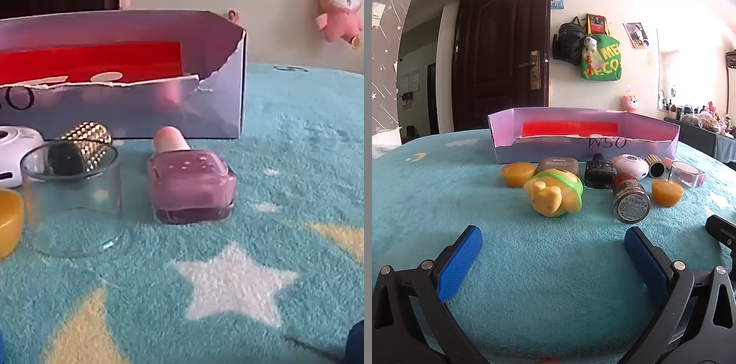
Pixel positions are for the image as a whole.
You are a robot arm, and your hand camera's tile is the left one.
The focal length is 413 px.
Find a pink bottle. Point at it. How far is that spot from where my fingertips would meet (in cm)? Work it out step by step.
Where the fingertips would meet: at (178, 319), depth ≈ 12.9 cm
Pink bottle: at (191, 187), depth ≈ 16.5 cm
Ahead = object depth − fingertip depth = 16.5 − 12.9 = 3.6 cm
Right of the fingertips ≈ 0.6 cm
Down from the fingertips ≈ -4.4 cm
Straight-line distance = √(ahead² + right² + down²) = √(3.6² + 0.6² + (-4.4)²) = 5.7 cm
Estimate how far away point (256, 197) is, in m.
0.189
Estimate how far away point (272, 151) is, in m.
0.237
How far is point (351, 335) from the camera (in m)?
0.103
